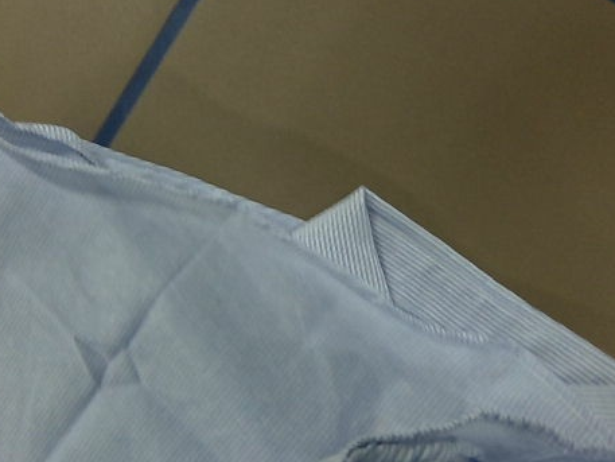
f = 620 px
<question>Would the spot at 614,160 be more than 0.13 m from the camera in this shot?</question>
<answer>yes</answer>
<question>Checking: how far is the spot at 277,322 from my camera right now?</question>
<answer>about 0.299 m</answer>
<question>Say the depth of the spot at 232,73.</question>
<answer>about 0.328 m</answer>
